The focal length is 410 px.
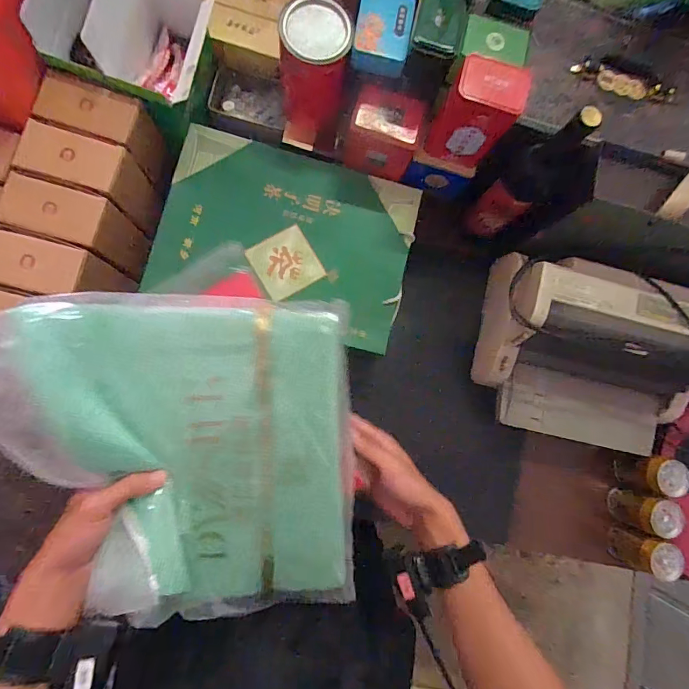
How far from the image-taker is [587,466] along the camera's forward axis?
76.8 cm

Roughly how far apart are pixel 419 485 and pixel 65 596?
34.0 cm

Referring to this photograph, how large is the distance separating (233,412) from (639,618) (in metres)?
1.594

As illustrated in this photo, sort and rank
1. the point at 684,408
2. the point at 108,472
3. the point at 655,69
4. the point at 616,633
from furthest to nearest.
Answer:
the point at 616,633, the point at 684,408, the point at 655,69, the point at 108,472

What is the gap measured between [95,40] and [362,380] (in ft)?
1.935

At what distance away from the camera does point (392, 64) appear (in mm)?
543

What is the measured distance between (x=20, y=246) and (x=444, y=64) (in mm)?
574

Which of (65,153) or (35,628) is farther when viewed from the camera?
(65,153)

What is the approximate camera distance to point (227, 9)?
2.069 ft

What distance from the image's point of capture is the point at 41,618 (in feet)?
1.138

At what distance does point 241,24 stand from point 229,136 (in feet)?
0.557

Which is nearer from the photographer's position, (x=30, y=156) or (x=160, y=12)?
(x=30, y=156)

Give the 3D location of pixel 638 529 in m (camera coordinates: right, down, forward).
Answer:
(0.492, 0.311, 0.691)

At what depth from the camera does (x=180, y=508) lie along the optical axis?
0.390m

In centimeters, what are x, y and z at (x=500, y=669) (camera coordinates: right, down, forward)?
(14.3, 29.8, 37.8)

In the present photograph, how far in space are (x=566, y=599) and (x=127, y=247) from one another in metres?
1.734

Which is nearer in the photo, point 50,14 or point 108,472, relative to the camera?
point 108,472

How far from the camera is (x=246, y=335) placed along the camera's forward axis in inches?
15.71

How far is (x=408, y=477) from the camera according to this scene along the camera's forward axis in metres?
0.443

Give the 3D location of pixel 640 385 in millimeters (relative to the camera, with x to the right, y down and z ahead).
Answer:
(484, 66, 674)

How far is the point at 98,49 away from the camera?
19.94 inches

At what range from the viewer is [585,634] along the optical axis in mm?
1402

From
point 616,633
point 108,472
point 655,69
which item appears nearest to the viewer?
point 108,472
